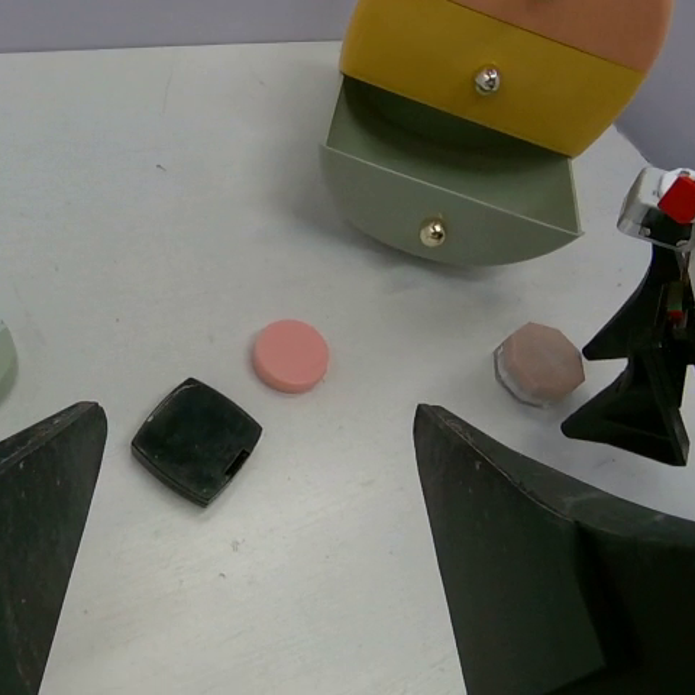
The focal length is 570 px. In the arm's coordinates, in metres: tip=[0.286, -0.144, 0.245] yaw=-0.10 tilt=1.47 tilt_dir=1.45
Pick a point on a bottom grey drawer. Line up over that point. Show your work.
Bottom grey drawer: at (449, 203)
Going straight down, the gripper lands at: (177, 588)
Gap right in the image ~ 0.170 m
Gap up in the image ~ 0.269 m
Image right, in the arm's axes = (cos(yaw), sin(yaw)) = (cos(-0.10), sin(-0.10)) = (0.995, -0.100)
Image up, in the arm's axes = (-sin(yaw), cos(yaw)) = (0.100, 0.995)
Move = gap right * image right + gap up * image up = 0.170 * (0.995, -0.100) + 0.269 * (0.100, 0.995) = (0.196, 0.251) m
Goal = tip + move = (0.286, -0.144) + (0.196, 0.251) = (0.482, 0.107) m
Distance to move = sqrt(0.196**2 + 0.251**2) = 0.318 m
Lined up to begin with (within 0.02 m)? 0.318 >= 0.02, so no
